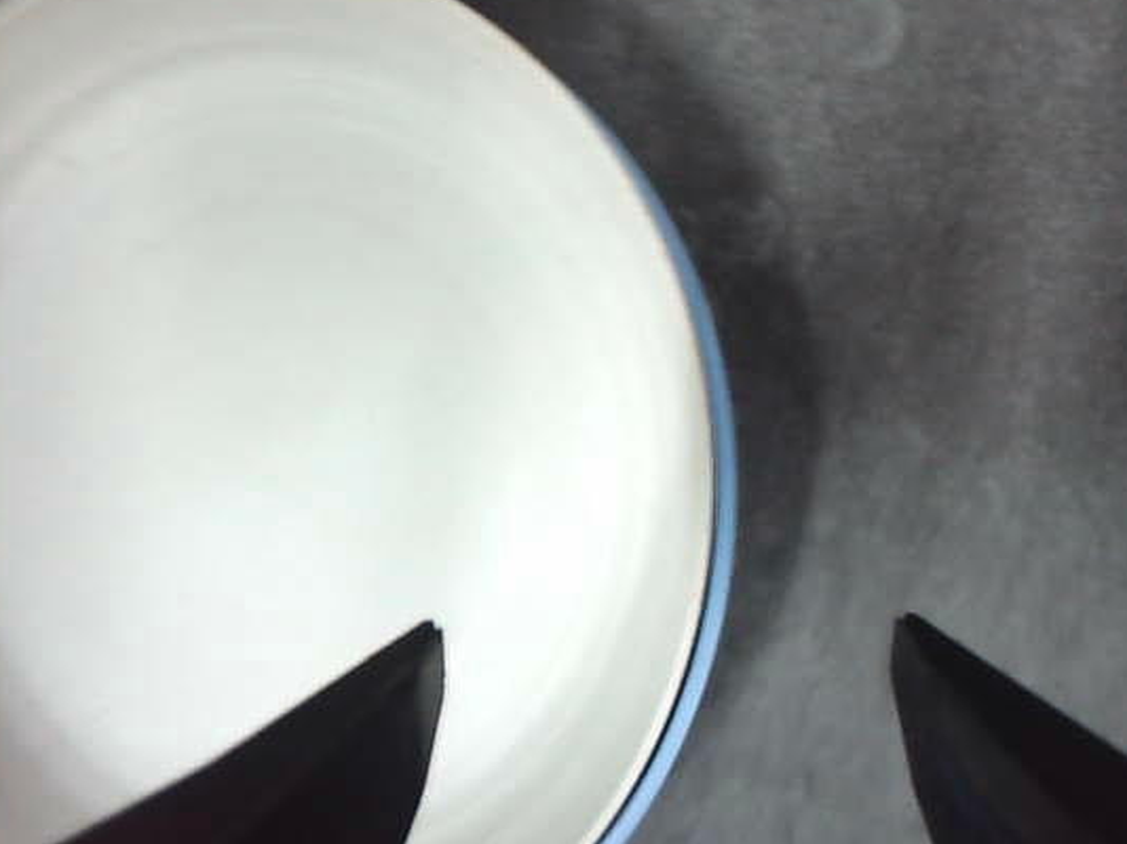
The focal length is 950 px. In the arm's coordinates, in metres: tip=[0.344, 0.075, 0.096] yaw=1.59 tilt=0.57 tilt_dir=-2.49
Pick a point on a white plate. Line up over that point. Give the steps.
White plate: pixel (351, 361)
Where the gripper would land: (793, 598)
Gap right in the picture ≈ -0.097 m
Gap up in the picture ≈ 0.048 m
Picture right, in the arm's axes = (cos(yaw), sin(yaw)) = (cos(1.59), sin(1.59)) = (-0.019, 1.000)
Picture up, in the arm's axes = (-sin(yaw), cos(yaw)) = (-1.000, -0.019)
Move = gap right × picture right + gap up × picture up = -0.097 × (-0.019, 1.000) + 0.048 × (-1.000, -0.019) = (-0.046, -0.098) m
Target = tip + move = (0.344, 0.075) + (-0.046, -0.098) = (0.298, -0.023) m
Length of the move = √((-0.046)² + (-0.098)²) = 0.108 m
Lined up already (within 0.02 m)? 0.108 ≥ 0.02, so no
